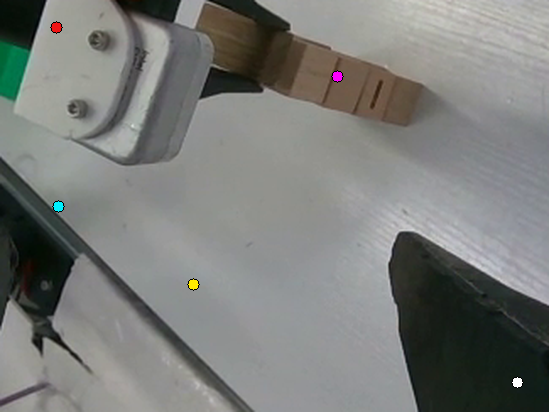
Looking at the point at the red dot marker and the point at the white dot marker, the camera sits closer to the point at the white dot marker.
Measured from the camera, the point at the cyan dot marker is 70.7 centimeters away.
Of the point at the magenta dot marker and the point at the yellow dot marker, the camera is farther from the point at the yellow dot marker.
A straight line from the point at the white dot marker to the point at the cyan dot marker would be 67.3 centimeters long.
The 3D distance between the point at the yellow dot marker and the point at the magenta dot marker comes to 26.4 centimeters.
